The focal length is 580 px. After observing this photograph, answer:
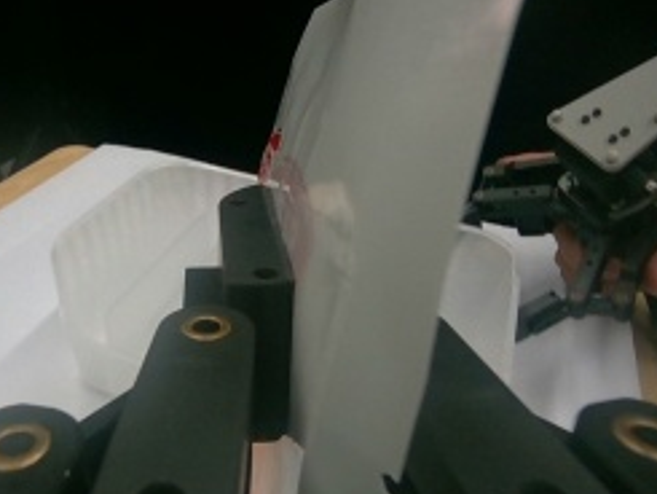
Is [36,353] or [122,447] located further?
[36,353]

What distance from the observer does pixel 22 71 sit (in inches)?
55.73

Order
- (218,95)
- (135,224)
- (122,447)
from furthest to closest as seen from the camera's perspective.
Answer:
(218,95), (135,224), (122,447)

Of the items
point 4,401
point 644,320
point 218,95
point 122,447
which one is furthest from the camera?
point 218,95

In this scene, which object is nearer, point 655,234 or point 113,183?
point 655,234

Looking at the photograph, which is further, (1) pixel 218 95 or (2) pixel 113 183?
(1) pixel 218 95

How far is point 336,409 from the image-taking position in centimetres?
6.6

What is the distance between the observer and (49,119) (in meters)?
1.541

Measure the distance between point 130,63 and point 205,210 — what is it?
1214 mm

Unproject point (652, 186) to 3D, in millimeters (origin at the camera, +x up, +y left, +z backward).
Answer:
(33, -178, -357)

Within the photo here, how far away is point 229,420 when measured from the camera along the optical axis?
0.196 feet

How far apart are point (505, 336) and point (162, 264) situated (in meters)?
0.193

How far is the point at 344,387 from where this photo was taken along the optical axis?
0.065 meters

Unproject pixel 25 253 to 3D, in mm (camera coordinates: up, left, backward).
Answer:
(-5, 242, -433)

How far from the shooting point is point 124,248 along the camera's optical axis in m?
0.365

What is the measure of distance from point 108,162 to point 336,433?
0.576 m

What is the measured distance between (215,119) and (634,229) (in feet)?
4.097

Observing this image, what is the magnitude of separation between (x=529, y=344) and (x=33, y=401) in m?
0.326

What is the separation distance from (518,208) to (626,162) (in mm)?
75

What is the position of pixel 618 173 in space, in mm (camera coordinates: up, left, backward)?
(41, -160, -358)

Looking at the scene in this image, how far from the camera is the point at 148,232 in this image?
1.274ft

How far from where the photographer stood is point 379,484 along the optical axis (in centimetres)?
6.4

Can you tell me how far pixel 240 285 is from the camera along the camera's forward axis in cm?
8.3
